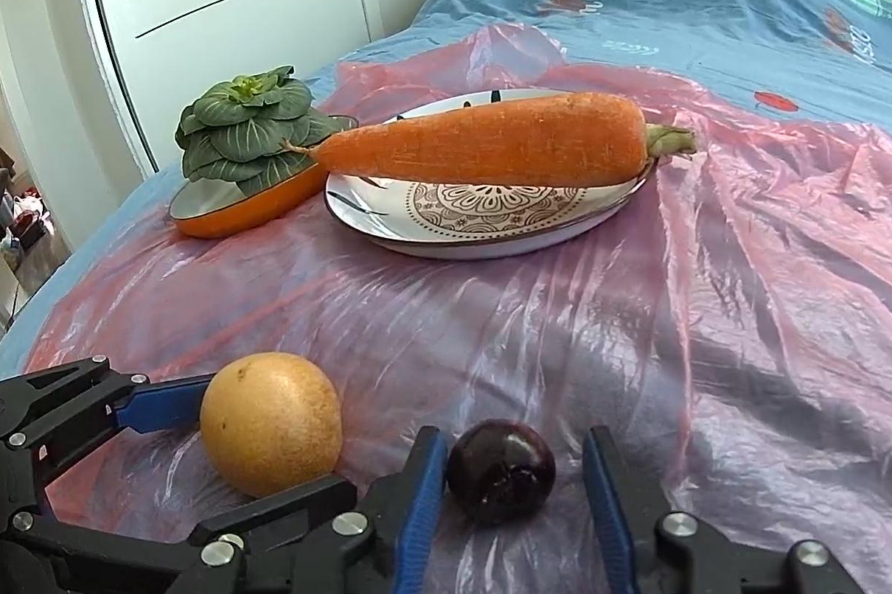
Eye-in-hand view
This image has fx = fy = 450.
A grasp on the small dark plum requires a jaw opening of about 3 centimetres.
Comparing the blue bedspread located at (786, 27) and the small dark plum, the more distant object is the blue bedspread.
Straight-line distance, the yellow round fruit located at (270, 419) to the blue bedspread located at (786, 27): 87 centimetres.
